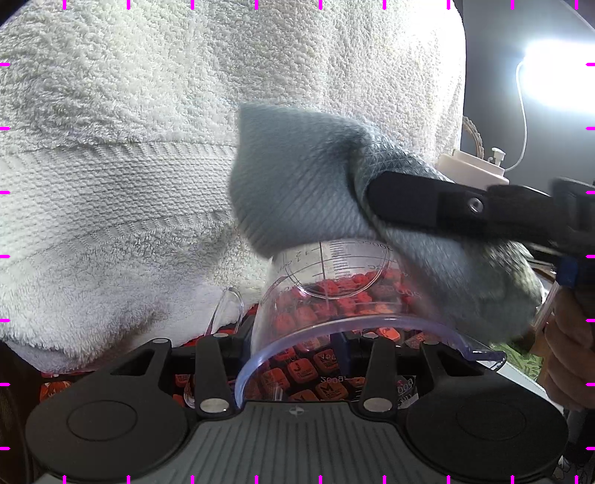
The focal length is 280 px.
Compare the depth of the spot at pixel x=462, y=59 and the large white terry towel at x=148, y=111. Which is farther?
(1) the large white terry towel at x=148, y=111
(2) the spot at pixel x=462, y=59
(2)
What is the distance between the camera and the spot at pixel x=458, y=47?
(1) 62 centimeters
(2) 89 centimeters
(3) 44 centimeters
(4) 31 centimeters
(4)
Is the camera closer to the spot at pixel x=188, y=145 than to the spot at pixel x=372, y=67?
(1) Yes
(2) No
(1)
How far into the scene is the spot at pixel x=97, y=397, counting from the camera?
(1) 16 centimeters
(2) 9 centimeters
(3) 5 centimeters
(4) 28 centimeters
(3)
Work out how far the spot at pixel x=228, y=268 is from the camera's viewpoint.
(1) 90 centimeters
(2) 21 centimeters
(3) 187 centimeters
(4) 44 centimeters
(2)
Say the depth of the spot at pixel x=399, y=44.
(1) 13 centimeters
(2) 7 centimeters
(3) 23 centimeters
(3)
